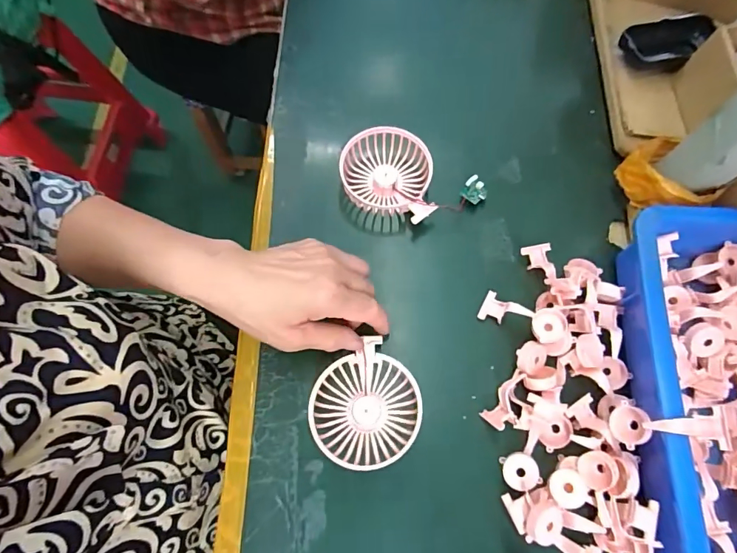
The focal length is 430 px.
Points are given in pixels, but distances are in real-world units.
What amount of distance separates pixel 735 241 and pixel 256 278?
41.6 centimetres

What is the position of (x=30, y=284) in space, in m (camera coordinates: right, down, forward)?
(-0.188, 0.004, 0.255)

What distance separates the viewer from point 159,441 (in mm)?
322

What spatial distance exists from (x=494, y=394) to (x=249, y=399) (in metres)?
0.214

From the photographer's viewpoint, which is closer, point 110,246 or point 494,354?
point 110,246

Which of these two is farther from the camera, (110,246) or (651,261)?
(651,261)

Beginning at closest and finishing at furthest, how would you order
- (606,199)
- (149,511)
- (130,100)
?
(149,511) < (606,199) < (130,100)

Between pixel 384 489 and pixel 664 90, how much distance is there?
49.2cm

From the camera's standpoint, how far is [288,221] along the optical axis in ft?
1.452

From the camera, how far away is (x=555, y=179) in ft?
1.475

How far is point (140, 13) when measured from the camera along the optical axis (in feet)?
2.363

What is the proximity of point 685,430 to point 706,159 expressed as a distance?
22.9 cm

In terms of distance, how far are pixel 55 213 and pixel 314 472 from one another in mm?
284

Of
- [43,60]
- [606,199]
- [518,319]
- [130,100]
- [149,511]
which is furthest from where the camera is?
[130,100]

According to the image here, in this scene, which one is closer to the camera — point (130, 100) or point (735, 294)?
point (735, 294)

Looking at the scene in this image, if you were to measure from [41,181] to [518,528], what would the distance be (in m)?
0.452

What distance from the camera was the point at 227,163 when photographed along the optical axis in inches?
48.32

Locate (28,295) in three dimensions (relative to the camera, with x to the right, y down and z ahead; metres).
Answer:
(-0.187, 0.010, 0.251)

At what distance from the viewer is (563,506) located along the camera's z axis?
329 mm

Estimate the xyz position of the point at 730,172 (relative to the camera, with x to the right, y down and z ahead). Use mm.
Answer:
(315, -90, 359)

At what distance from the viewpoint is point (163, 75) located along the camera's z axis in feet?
2.719

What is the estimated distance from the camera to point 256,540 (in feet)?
1.144

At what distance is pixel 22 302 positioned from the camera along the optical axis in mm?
246
